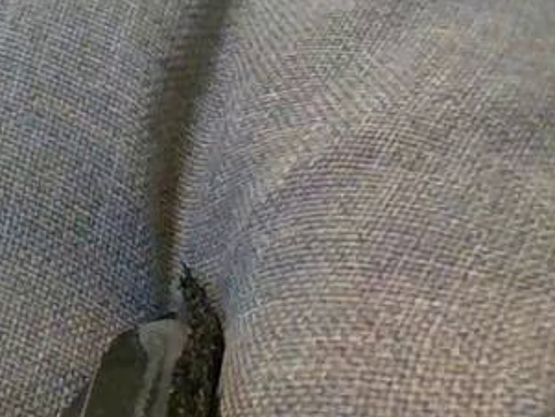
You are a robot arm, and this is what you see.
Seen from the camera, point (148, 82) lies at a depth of 11 cm.
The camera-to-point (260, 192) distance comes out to 9 cm.
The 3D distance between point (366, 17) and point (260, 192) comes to 3 cm.
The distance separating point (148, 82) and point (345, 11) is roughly 3 cm.
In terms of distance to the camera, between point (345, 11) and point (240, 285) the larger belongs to point (345, 11).
